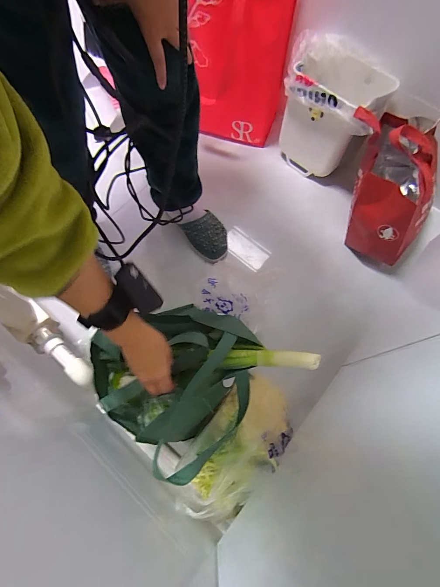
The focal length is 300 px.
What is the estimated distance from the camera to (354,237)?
2.682 ft

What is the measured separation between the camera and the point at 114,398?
0.52m

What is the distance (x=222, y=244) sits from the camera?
845mm

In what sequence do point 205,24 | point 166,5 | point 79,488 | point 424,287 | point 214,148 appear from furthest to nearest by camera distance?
1. point 214,148
2. point 424,287
3. point 205,24
4. point 79,488
5. point 166,5

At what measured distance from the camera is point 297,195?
39.67 inches

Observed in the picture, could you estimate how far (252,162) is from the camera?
40.37 inches

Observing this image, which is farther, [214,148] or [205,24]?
[214,148]

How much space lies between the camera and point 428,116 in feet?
2.31

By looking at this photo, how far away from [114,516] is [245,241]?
820 mm

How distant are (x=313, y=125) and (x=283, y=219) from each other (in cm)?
30.0

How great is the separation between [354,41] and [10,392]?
1.10m

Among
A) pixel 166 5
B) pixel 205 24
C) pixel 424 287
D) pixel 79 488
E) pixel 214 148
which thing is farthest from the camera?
pixel 214 148

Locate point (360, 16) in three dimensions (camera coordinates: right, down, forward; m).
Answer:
(0.345, -0.680, 0.745)

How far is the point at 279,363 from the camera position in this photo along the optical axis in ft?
1.70

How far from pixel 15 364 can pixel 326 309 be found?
83.3cm

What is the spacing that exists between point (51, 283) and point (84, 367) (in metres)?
0.29

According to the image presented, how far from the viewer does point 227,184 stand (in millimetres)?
1036

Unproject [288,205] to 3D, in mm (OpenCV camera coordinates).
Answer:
(230, -295, 1023)

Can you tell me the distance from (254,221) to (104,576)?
3.118 ft

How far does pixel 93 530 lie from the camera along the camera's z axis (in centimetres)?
50.5

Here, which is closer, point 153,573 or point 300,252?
point 153,573

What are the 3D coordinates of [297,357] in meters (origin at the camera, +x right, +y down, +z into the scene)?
(0.131, 0.108, 0.514)

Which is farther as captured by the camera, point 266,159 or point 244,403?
point 266,159
